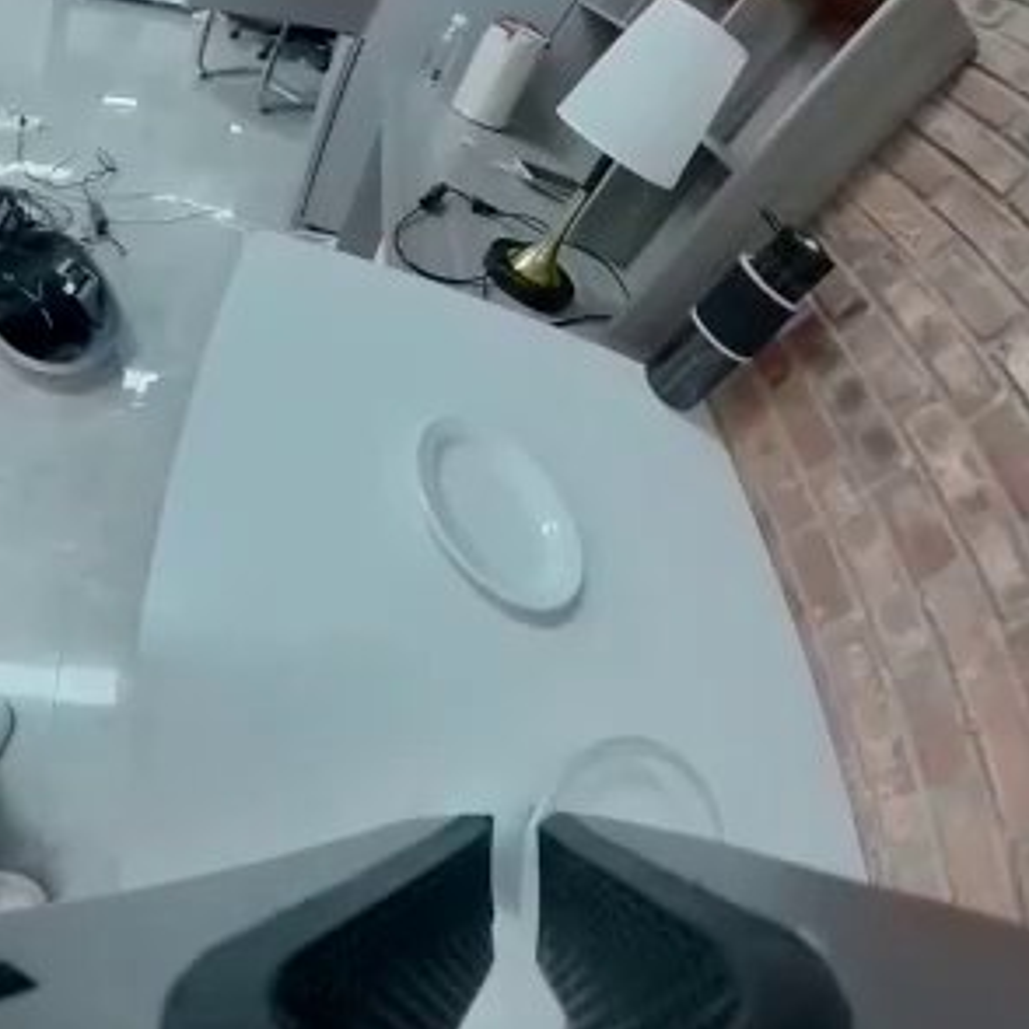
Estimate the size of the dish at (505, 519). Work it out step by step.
Actual size ≈ 17.7 cm
Edge pixels: (429, 424), (570, 612)
Size in pixels = √((570 - 429)² + (612 - 424)²) = 235 px
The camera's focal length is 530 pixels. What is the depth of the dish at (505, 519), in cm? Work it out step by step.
Distance = focal length × actual size / size in pixels = 530 × 17.7 / 235 = 39.9 cm
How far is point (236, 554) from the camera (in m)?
0.285
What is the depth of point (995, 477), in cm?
37.2
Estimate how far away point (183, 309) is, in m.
1.216
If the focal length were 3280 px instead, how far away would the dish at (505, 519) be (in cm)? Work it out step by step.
Distance = focal length × actual size / size in pixels = 3280 × 17.7 / 235 = 247.0 cm
